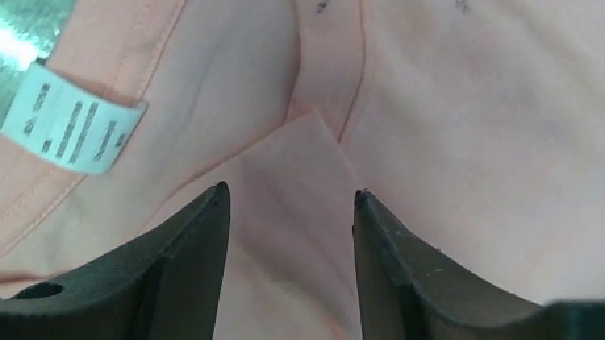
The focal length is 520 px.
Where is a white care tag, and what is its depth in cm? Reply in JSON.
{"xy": [71, 128], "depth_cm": 15.1}
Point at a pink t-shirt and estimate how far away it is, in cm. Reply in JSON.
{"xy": [466, 20], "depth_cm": 17.3}
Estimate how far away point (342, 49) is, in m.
0.168
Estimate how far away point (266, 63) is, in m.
0.165
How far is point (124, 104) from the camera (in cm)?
16.0
